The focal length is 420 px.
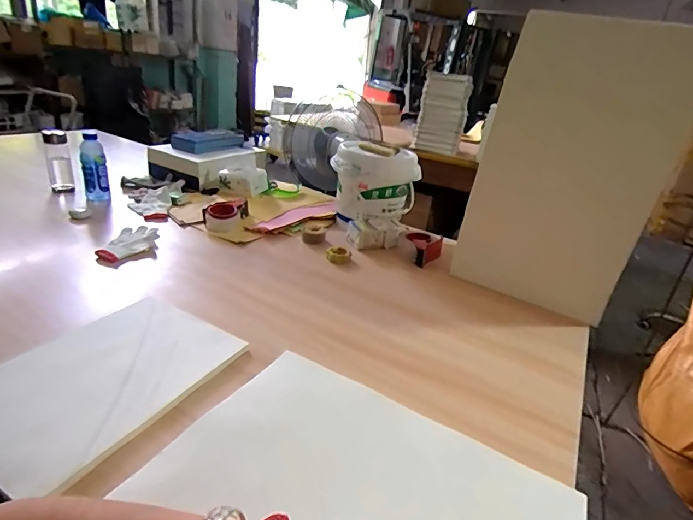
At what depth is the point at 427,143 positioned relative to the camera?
2.61 m

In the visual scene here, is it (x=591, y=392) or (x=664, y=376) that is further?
(x=591, y=392)

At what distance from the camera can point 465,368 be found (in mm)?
787

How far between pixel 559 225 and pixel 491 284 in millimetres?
222

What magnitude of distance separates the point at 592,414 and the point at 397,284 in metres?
1.30

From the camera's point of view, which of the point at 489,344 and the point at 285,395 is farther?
the point at 489,344

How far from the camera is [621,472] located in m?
1.64

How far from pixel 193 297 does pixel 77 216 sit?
0.52 meters

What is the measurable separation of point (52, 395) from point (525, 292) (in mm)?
1014

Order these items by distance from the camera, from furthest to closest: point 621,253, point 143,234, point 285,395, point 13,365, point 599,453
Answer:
point 599,453, point 143,234, point 621,253, point 13,365, point 285,395

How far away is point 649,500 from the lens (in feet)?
5.16

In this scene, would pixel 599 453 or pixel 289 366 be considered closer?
pixel 289 366

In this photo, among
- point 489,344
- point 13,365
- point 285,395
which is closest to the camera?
point 285,395

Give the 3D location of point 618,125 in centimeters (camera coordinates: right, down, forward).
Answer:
(59.5, -29.3, 91.5)

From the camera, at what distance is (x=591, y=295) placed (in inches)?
39.41

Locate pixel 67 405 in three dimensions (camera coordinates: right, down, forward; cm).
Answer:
(-40.7, 21.3, 61.1)

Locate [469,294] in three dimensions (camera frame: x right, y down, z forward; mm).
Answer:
(314, 88, 1068)

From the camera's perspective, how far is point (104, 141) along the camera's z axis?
1.97m

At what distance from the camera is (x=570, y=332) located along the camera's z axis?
3.100 feet

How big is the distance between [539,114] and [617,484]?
1496 mm

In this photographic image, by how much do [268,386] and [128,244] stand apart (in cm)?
73.4

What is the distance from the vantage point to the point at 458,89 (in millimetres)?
2472

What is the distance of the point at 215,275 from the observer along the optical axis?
100.7cm
